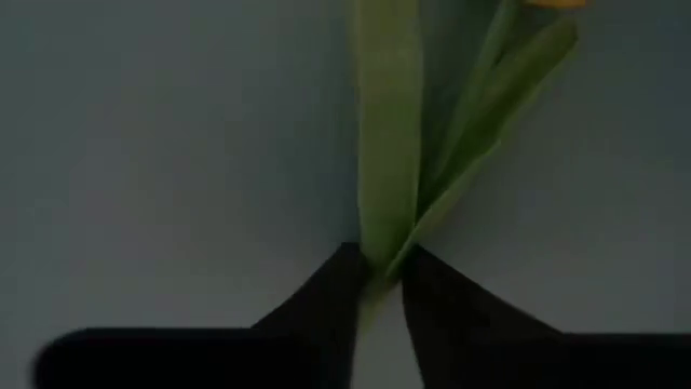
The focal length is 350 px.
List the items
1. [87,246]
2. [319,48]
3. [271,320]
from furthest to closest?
[87,246]
[319,48]
[271,320]

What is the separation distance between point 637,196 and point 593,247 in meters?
0.02

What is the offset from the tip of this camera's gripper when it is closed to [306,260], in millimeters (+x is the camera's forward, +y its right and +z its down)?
(1, -24, 2)

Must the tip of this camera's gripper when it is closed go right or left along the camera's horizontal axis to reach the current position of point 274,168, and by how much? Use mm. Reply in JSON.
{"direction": "left", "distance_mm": 31}

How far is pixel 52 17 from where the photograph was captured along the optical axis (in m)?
0.09

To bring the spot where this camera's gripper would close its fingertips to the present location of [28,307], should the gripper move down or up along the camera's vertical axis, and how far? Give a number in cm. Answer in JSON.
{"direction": "down", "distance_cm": 2.1}

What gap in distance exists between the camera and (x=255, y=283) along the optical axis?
11.5 cm

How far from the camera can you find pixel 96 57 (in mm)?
90

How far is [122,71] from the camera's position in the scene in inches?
3.58

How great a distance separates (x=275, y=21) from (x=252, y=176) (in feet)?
0.14

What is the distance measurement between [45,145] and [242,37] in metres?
0.07

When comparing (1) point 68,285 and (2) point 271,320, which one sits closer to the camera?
(2) point 271,320

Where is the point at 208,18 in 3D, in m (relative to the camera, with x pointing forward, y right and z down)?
(0.085, -0.034, -0.043)

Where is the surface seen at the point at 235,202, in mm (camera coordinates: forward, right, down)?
(104, -33, 2)

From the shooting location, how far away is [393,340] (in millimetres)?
115

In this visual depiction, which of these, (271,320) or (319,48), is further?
(319,48)

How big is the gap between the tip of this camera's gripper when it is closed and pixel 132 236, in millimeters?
79

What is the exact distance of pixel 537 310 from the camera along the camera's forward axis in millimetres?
112

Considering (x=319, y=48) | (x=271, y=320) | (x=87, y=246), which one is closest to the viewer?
(x=271, y=320)

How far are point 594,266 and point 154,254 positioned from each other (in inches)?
5.28

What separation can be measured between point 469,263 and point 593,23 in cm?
6.5

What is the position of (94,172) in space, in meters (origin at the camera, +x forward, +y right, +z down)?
(0.102, -0.074, -0.007)

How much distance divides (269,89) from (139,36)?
0.03m

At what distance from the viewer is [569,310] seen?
109mm

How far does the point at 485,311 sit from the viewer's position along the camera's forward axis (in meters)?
0.06

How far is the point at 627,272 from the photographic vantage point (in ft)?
0.34
